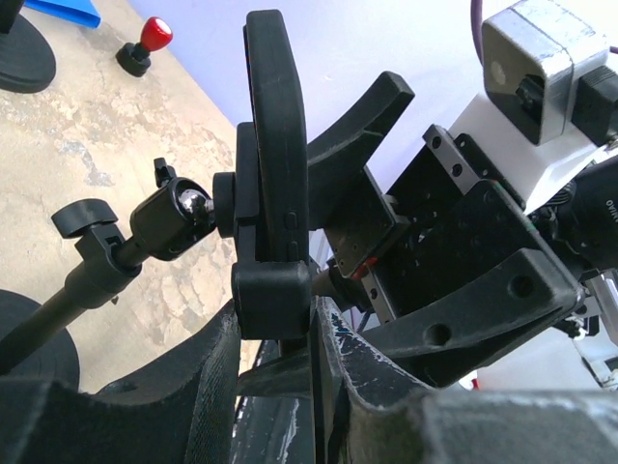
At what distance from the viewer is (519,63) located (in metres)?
0.148

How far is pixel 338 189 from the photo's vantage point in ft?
0.768

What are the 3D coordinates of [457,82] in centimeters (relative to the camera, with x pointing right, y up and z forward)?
(24.5, 24.6, 68.7)

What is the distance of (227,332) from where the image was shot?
111mm

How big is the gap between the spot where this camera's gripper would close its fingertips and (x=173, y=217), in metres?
0.060

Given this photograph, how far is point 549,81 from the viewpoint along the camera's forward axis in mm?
138

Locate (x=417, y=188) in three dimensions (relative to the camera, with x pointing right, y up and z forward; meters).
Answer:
(0.056, 0.023, 0.215)

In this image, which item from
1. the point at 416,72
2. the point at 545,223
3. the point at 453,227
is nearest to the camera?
the point at 453,227

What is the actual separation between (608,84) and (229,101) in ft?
2.295

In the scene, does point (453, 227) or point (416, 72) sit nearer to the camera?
point (453, 227)

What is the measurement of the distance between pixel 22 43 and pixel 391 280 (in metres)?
0.425

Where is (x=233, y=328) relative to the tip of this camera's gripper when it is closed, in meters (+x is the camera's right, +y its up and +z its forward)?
(-0.012, -0.001, -0.032)

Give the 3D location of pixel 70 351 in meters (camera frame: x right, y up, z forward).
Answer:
(-0.173, -0.087, 0.297)

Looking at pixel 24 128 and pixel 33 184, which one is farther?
pixel 24 128

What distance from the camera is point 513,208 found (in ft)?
0.523

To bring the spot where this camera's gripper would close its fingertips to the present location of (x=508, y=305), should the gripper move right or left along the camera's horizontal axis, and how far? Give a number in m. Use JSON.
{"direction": "right", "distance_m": 0.076}

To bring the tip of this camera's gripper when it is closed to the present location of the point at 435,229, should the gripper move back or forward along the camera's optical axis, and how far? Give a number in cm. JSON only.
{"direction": "forward", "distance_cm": 4.0}

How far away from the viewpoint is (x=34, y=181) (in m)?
0.349

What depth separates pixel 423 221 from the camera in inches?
8.29

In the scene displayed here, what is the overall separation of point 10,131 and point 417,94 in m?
0.584

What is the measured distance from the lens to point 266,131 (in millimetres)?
109

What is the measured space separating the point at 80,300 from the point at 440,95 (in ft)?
2.152

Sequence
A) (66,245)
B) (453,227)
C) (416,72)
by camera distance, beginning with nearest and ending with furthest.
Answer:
(453,227), (66,245), (416,72)

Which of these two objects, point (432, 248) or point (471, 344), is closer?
point (471, 344)

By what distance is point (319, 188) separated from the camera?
22.8cm

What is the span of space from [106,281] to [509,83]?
0.192 metres

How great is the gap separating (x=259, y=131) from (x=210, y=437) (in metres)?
0.073
